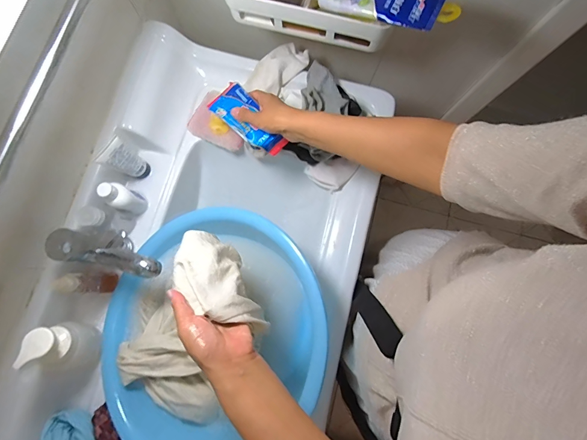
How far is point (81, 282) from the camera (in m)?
0.510
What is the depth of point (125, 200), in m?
0.552
